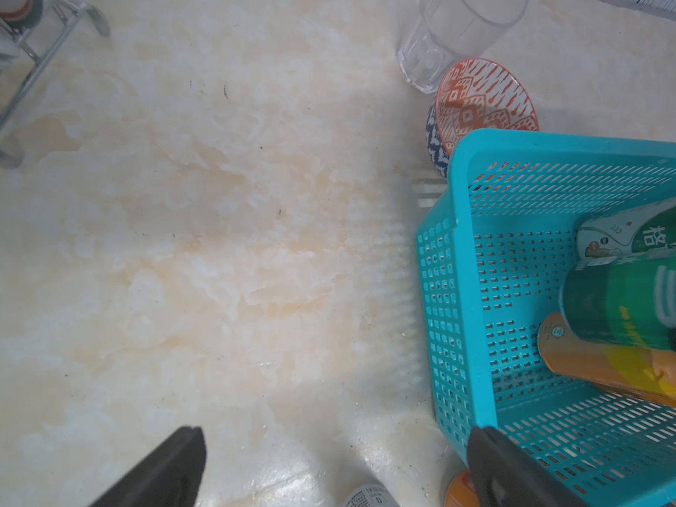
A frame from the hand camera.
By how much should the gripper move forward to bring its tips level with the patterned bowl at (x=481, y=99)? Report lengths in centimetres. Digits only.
25.0

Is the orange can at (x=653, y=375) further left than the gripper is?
No

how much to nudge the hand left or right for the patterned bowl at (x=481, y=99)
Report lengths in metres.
0.148 right

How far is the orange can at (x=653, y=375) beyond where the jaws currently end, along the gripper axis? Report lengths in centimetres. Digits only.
10.1

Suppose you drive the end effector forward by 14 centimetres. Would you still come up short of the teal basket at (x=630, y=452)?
No

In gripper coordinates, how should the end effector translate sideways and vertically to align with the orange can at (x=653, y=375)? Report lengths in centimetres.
25.2 right; 8.0 down

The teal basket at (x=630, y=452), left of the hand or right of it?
right

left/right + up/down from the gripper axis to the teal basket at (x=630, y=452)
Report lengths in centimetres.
26.4 right; 15.6 down

